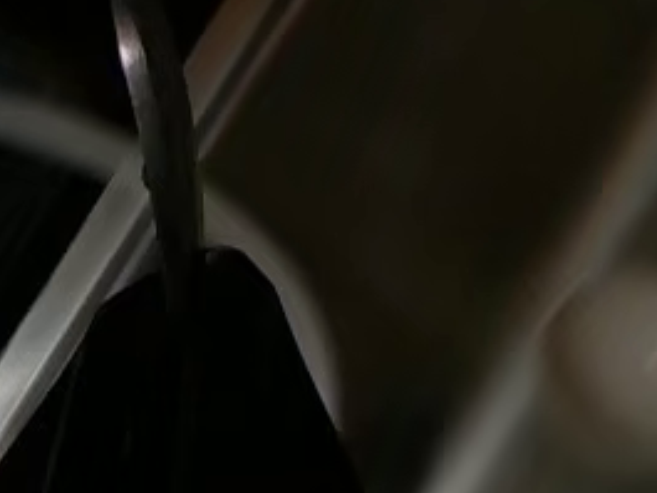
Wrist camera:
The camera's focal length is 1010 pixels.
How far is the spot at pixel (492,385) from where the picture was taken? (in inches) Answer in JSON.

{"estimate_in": 18.0}

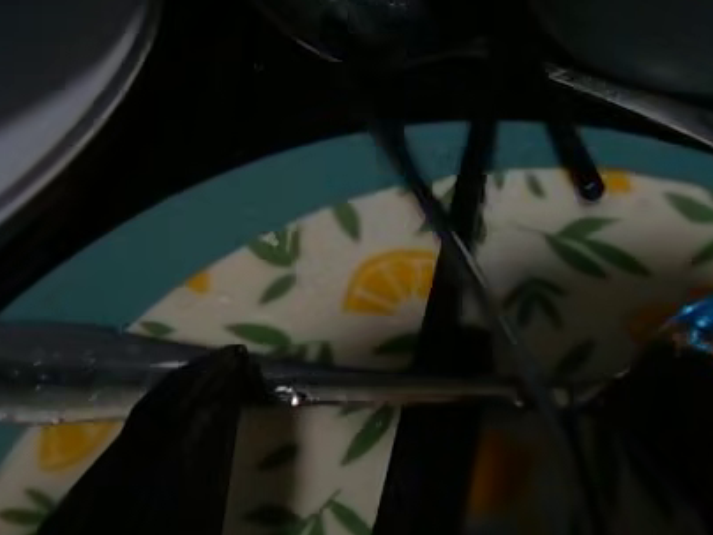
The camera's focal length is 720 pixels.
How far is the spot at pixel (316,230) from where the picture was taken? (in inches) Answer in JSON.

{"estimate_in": 5.4}

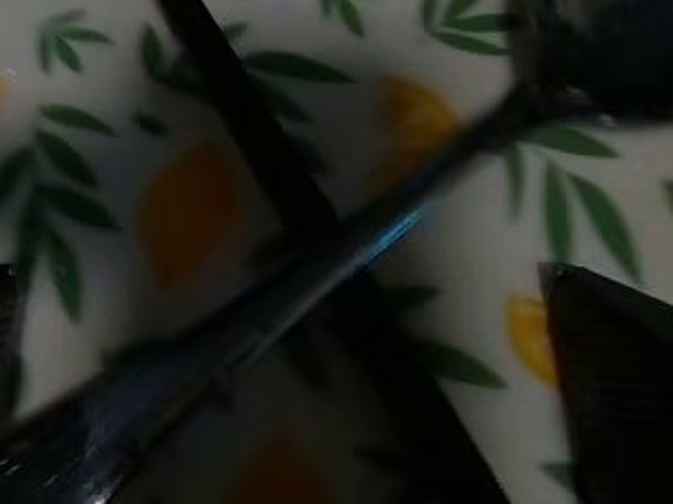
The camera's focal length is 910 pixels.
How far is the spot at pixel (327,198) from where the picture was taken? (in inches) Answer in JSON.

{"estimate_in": 5.3}

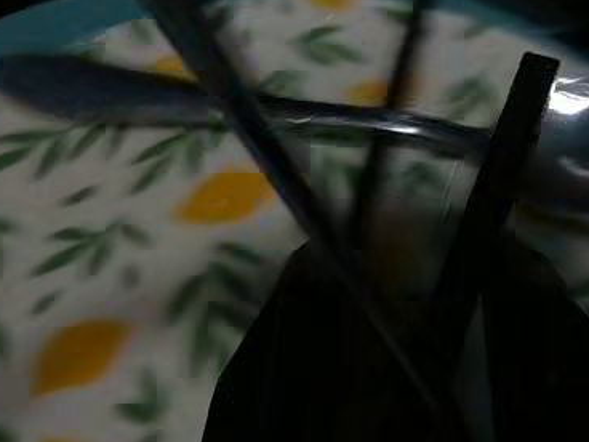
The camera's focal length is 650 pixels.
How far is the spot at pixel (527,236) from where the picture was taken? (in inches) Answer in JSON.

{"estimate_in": 4.6}

